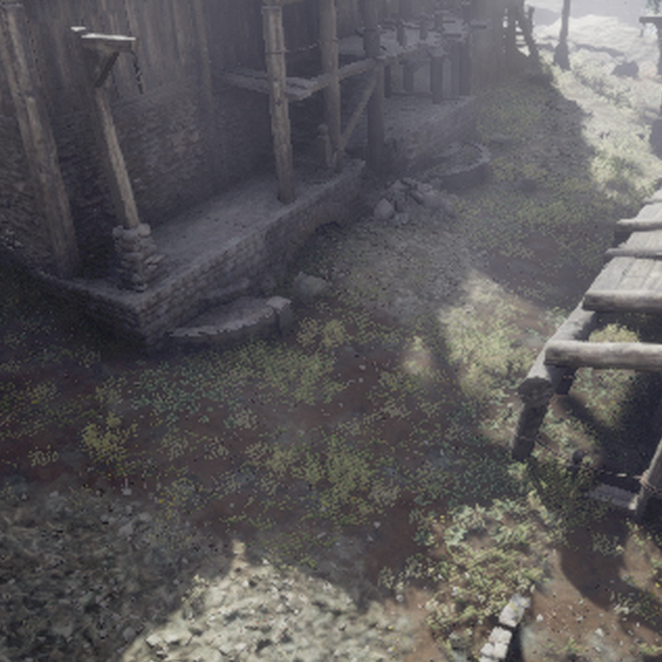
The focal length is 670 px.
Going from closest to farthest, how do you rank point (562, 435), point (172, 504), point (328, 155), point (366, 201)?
point (172, 504)
point (562, 435)
point (328, 155)
point (366, 201)

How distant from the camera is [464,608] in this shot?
961 cm

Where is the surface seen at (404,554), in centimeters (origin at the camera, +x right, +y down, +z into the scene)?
(116, 350, 1038)

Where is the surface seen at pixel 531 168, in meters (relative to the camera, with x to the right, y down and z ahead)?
(6.88, -5.54, 22.72)

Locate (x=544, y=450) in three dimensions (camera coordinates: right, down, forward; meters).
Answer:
(4.03, 2.25, 12.45)

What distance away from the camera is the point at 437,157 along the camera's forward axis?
71.2ft

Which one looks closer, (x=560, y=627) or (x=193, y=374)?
(x=560, y=627)

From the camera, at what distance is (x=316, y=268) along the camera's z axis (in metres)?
16.9

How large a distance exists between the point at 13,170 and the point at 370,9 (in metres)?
10.4

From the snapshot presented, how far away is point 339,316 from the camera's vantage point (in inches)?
606

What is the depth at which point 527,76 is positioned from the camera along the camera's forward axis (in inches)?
1237

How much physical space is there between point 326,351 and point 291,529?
4.63 m

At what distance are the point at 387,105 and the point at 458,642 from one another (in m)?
19.3

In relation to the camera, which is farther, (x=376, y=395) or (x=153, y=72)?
(x=153, y=72)

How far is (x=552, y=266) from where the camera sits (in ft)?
59.9

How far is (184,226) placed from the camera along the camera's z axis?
16.3 meters

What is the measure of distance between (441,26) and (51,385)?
686 inches

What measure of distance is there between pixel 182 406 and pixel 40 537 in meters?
3.42

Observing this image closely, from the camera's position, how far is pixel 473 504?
445 inches

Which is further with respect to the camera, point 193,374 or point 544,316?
point 544,316

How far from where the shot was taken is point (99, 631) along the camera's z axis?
29.3 feet

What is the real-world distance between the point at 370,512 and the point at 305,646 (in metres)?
2.54

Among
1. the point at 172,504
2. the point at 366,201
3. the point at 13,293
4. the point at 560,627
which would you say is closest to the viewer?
the point at 560,627
